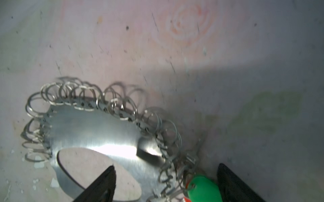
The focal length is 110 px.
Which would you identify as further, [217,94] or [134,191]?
[134,191]

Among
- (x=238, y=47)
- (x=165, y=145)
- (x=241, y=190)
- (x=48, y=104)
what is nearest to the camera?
(x=241, y=190)

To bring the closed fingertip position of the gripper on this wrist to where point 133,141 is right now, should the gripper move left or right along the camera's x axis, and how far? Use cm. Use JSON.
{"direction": "left", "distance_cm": 3.1}

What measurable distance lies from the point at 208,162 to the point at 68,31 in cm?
19.0

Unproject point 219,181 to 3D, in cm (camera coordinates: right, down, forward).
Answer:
(4.2, 5.4, 8.8)

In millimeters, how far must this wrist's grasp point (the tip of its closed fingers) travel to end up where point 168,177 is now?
20

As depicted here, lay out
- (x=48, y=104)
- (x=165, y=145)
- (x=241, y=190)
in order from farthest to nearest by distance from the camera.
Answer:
(x=48, y=104) > (x=165, y=145) > (x=241, y=190)

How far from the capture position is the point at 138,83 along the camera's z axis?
0.359 feet

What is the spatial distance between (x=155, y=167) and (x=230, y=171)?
63 millimetres

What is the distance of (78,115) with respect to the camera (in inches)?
5.14

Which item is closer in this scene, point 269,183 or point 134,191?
point 269,183

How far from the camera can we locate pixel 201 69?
0.10m

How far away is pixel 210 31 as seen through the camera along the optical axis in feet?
0.30

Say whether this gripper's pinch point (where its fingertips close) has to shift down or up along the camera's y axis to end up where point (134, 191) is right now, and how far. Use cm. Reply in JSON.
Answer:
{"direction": "down", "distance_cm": 3.4}

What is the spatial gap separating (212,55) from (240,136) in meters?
0.06

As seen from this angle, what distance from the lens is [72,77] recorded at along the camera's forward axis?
12.9 cm

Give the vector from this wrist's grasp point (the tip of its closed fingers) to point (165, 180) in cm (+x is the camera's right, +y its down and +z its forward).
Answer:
(0.2, 1.6, 1.5)

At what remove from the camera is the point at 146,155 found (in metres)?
0.11

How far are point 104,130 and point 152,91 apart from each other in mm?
68

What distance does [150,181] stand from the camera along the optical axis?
11.4cm

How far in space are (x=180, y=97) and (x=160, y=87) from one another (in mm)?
20

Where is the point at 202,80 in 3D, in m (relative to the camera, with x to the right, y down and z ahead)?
(0.032, -0.020, 0.095)

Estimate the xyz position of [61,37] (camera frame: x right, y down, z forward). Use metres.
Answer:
(-0.116, -0.073, 0.129)

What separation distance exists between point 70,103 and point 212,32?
0.16 m

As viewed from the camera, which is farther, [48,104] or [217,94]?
[48,104]

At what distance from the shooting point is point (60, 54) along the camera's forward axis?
131mm

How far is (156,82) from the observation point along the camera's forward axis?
0.345 ft
